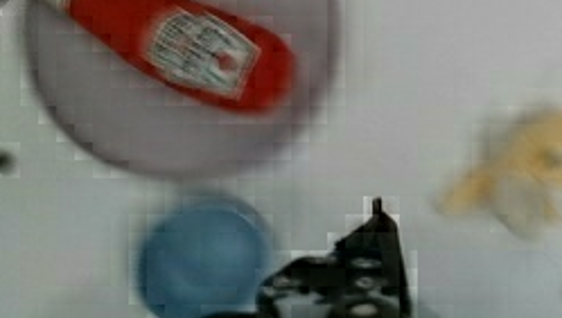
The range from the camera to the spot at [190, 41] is 0.54 m.
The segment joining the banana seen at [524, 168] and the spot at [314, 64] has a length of 0.20 m.
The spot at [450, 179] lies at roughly 0.57 m from the camera.
